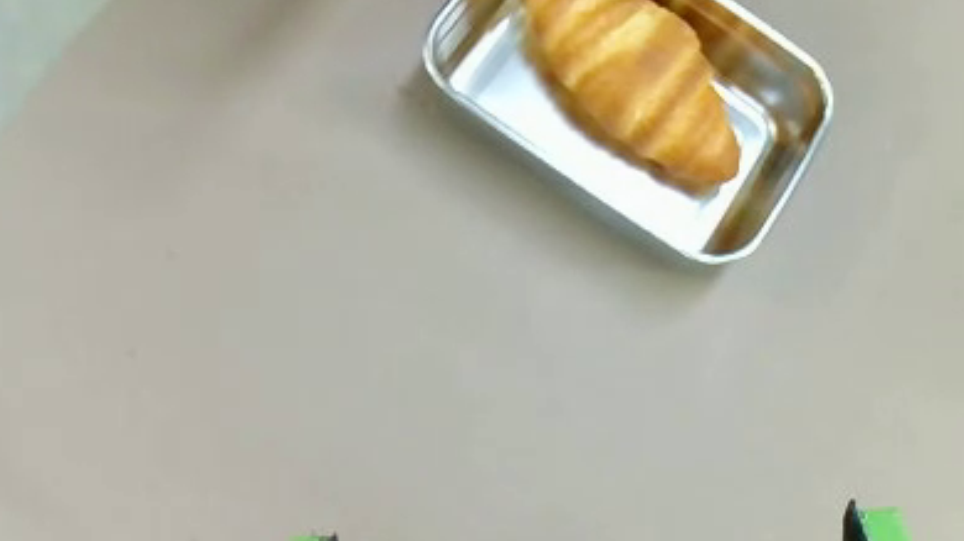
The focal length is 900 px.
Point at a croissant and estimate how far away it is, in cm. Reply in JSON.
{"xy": [629, 65], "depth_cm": 43.5}
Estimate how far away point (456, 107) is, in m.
0.419
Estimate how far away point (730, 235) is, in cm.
46.0
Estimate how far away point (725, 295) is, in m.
0.464
